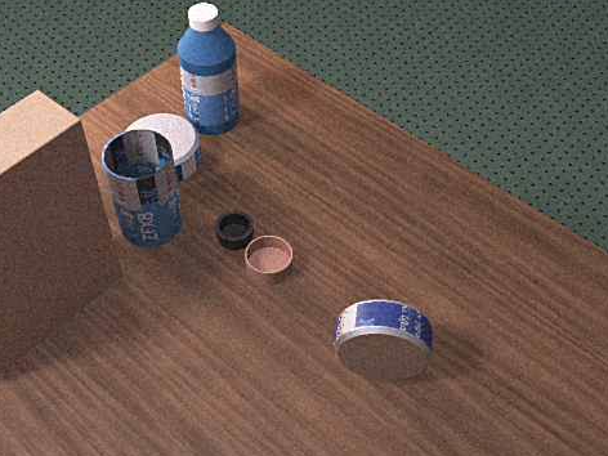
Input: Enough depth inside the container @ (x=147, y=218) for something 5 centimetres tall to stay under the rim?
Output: Yes
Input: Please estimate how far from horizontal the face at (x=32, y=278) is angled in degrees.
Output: 90
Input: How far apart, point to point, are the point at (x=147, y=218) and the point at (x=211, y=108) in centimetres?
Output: 17
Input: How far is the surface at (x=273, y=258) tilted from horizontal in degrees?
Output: 0
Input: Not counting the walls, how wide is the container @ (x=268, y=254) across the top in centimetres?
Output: 4
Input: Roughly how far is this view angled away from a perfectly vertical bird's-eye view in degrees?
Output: 39
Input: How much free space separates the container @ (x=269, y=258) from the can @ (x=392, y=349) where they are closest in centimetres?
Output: 9
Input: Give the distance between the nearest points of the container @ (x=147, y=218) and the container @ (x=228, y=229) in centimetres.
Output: 4
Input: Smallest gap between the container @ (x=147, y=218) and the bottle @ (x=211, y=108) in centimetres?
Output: 11
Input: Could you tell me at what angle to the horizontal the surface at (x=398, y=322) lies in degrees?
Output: 13
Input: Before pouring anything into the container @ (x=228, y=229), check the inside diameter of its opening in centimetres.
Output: 3
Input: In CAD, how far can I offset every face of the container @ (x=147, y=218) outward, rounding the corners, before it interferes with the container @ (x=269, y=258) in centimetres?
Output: 8
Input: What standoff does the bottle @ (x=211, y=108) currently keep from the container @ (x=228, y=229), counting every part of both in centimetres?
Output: 13
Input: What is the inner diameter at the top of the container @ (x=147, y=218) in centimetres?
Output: 6
